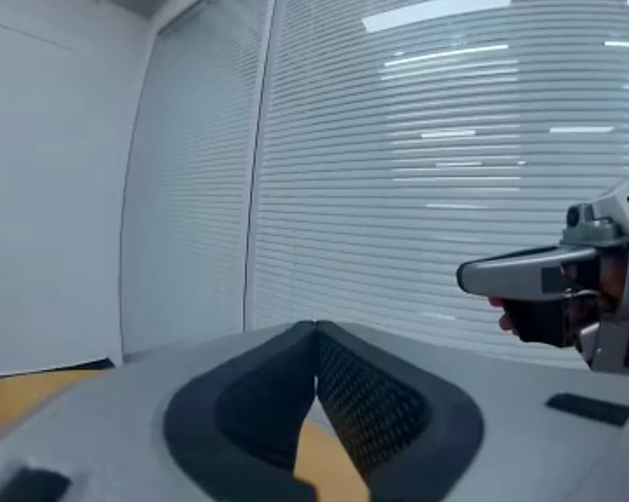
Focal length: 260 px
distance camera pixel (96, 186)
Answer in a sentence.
It's 1356 mm away.
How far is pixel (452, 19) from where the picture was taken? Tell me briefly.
449 mm from the camera.
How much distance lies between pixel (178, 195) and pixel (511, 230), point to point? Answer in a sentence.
The distance is about 1143 mm.
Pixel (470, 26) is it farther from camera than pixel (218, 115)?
no
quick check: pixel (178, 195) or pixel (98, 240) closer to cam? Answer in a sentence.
Pixel (178, 195) is nearer the lens.
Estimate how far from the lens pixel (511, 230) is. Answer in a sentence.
I'd say 463 mm.
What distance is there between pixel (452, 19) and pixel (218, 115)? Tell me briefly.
About 843 mm, straight-line.
